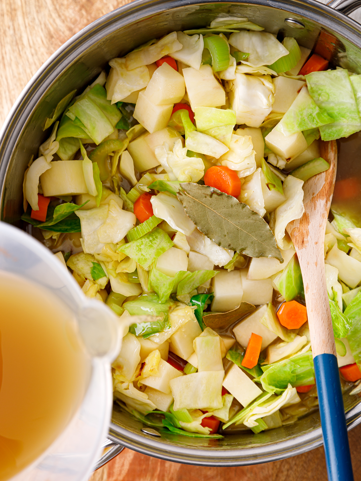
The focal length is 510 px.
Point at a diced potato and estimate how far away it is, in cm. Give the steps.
Pixel: (149, 146)
Edge pixels: (132, 160), (174, 130)
Size in pixels = √((174 - 132)² + (160 - 130)²) = 52 px
Real size ≈ 3.4 cm
Distance from the camera = focal length · real size / size in pixels = 510 · 3.4 / 52 = 33.3 cm
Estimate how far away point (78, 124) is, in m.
0.316
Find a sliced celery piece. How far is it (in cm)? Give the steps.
Pixel: (310, 168)
Edge pixels: (291, 175), (327, 162)
Size in pixels = √((327 - 291)² + (175 - 162)²) = 38 px
Real size ≈ 2.5 cm
Distance from the camera = focal length · real size / size in pixels = 510 · 2.5 / 38 = 33.6 cm
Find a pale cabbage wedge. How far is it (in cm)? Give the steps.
Pixel: (289, 207)
Edge pixels: (280, 248), (295, 177)
Size in pixels = √((295 - 280)² + (248 - 177)²) = 73 px
Real size ≈ 4.6 cm
Distance from the camera = focal length · real size / size in pixels = 510 · 4.6 / 73 = 32.1 cm
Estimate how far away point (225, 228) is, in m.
0.317
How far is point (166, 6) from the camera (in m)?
0.284
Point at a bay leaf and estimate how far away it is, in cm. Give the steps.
Pixel: (228, 221)
Edge pixels: (180, 186), (282, 258)
Size in pixels = √((282 - 180)² + (258 - 186)²) = 125 px
Real size ≈ 7.8 cm
Distance from the camera = focal length · real size / size in pixels = 510 · 7.8 / 125 = 31.8 cm
